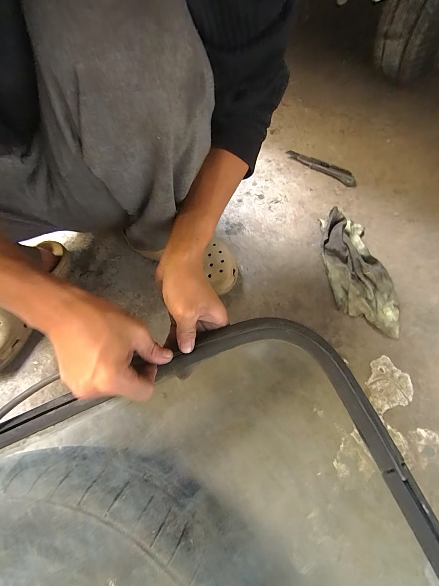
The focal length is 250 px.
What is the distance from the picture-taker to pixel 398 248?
21.09 inches

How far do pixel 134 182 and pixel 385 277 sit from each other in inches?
19.49

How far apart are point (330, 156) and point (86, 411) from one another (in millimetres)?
775

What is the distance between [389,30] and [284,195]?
493mm

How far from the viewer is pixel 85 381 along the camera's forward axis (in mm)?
197

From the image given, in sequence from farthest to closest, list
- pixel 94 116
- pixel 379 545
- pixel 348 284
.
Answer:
1. pixel 348 284
2. pixel 379 545
3. pixel 94 116

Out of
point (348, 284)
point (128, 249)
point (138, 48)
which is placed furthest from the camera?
point (128, 249)

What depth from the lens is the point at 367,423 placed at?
23.8 centimetres

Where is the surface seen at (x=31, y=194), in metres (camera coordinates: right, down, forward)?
(-0.236, -0.123, 0.312)

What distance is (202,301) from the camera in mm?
251

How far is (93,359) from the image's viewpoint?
0.197 metres

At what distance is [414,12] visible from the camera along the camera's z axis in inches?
22.21

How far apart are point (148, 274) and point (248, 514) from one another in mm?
431

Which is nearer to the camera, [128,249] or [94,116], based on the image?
[94,116]

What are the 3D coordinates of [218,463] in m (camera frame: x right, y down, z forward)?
(-0.002, 0.260, 0.379)

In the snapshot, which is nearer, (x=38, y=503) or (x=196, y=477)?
(x=38, y=503)

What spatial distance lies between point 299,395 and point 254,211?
397mm

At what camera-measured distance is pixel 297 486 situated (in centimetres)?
37.2

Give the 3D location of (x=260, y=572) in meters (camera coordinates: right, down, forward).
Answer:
(0.054, 0.365, 0.326)

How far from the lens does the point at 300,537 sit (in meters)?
0.348

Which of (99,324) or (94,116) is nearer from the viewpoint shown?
(94,116)

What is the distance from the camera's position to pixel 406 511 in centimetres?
21.6

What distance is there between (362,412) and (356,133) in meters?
0.789
